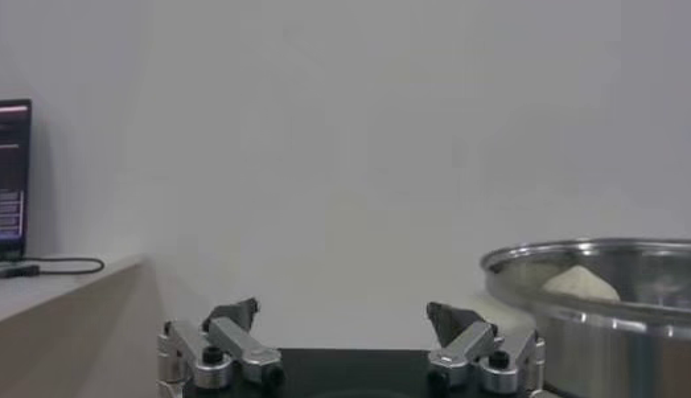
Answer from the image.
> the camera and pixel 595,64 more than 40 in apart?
no
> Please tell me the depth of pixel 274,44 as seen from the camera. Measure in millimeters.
Estimated at 675 mm.
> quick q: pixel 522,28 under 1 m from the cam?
yes
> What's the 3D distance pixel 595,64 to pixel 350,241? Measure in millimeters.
Approximately 452 mm.
